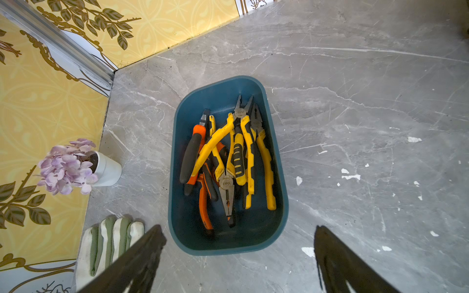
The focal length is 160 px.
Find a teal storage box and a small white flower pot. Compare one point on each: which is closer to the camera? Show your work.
Teal storage box: pixel (258, 229), depth: about 24.5 cm
Small white flower pot: pixel (108, 172), depth: about 33.5 cm
Depths: 24.5 < 33.5
Closer: teal storage box
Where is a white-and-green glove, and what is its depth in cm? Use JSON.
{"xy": [106, 241], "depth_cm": 30.7}
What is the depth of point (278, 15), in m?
0.402
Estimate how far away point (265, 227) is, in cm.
24.3
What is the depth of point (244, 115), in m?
0.281
